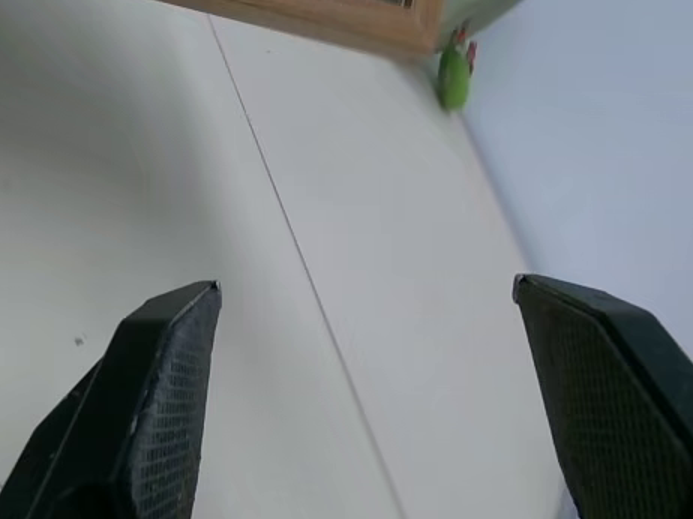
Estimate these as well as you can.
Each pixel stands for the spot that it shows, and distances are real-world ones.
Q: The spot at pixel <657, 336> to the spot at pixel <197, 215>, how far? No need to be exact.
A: The direct distance between the spot at pixel <657, 336> and the spot at pixel <197, 215> works out to 21 cm.
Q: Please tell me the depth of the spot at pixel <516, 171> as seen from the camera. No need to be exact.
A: The scene depth at the spot at pixel <516, 171> is 65 cm.
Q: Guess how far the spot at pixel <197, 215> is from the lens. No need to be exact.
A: The camera sees the spot at pixel <197, 215> at a depth of 25 cm.
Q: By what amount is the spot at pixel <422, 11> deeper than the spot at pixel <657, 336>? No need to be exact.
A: The depth gap between the spot at pixel <657, 336> and the farther spot at pixel <422, 11> is 9 cm.
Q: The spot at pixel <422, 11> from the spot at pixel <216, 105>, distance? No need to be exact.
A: A string stretched from the spot at pixel <422, 11> to the spot at pixel <216, 105> would measure 16 cm.
